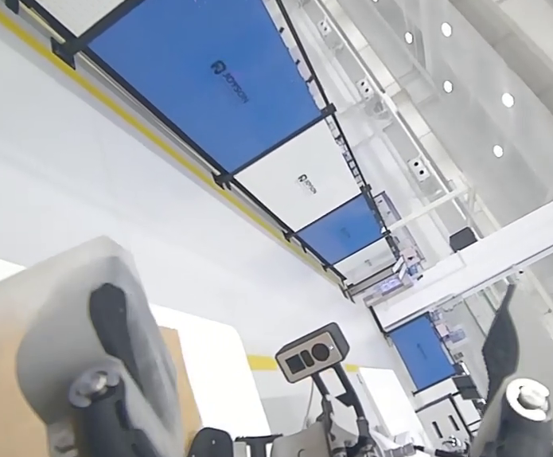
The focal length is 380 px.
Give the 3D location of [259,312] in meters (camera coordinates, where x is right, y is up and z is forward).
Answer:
(-0.116, -0.604, 2.725)

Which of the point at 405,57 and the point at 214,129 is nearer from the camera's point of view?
the point at 214,129

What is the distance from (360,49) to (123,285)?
7.357 metres

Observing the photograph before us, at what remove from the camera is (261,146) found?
3221 mm

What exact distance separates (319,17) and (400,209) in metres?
3.450

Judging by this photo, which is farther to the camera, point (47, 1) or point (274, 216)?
point (274, 216)

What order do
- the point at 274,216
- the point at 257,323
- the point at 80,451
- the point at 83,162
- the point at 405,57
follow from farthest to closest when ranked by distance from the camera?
the point at 405,57
the point at 274,216
the point at 257,323
the point at 83,162
the point at 80,451

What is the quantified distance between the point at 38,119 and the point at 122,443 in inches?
77.41

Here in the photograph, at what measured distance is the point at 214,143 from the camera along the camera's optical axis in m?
3.055

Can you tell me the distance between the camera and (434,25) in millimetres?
5997

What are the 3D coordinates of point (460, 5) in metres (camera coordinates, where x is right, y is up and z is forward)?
(2.699, 3.315, 5.594)

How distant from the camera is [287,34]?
250.8cm

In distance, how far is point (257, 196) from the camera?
12.220 feet

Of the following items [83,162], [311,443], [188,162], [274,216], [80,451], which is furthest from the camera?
[274,216]

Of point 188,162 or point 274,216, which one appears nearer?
point 188,162

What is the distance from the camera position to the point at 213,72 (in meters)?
2.560

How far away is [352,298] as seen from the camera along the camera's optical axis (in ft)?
19.139

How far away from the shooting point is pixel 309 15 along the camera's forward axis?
6510 mm

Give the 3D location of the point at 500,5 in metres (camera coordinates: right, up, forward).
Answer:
(2.902, 2.941, 4.863)

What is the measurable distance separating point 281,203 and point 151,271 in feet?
7.302

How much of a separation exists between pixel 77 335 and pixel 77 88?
93.08 inches

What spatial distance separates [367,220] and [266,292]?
2141mm

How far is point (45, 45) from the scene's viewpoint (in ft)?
6.733
